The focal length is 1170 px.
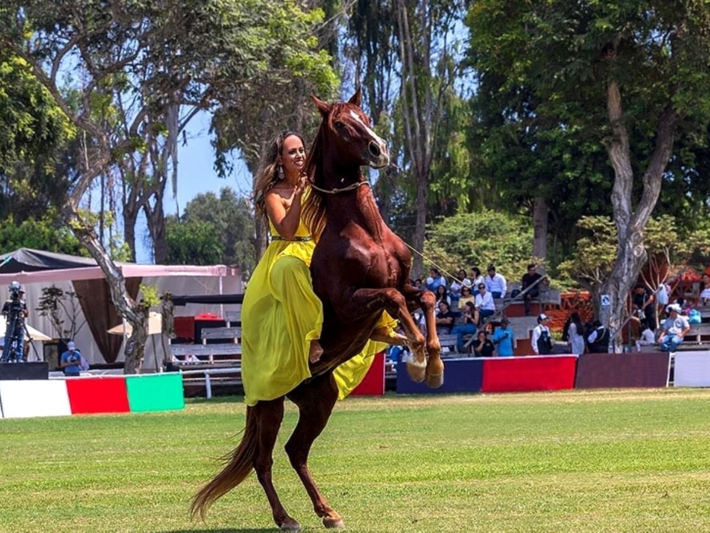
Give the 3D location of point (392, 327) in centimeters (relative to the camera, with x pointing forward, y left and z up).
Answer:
(828, -27, -43)

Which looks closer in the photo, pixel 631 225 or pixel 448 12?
pixel 631 225

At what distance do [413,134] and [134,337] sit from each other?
18873 millimetres

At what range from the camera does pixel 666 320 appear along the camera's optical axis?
2923 cm

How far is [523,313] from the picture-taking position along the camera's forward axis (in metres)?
34.0

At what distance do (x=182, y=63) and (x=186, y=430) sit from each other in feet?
45.0

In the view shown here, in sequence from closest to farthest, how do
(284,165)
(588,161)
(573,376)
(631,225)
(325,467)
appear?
(284,165), (325,467), (573,376), (631,225), (588,161)

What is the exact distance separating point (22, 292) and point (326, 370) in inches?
840

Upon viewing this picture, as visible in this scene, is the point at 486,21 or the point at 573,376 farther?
the point at 486,21

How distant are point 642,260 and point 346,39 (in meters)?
18.4

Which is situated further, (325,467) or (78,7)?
(78,7)

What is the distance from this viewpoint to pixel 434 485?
10.1 meters

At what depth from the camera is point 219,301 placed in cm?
3552

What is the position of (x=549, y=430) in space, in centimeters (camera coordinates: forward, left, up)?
(1568, -259, -219)

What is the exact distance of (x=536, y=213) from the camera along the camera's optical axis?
4349 centimetres

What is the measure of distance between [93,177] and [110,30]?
12.1 ft

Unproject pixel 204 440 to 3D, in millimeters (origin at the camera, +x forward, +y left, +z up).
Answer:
(15993, 2050, -2372)

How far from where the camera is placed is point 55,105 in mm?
34159

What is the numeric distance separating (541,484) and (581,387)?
17.5 m

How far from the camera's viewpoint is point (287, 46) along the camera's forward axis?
31229 mm

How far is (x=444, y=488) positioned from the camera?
9760 millimetres

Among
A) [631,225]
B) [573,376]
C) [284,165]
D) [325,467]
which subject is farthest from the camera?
[631,225]

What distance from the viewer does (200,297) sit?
35.8 m
